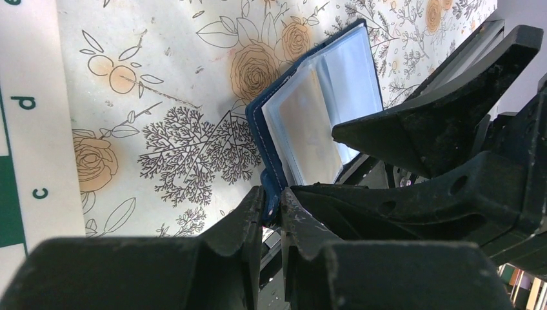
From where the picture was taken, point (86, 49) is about 117 mm away.
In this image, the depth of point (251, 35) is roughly 167 mm.
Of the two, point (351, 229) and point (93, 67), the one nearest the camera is point (93, 67).
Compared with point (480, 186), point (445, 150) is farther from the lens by 90 mm.
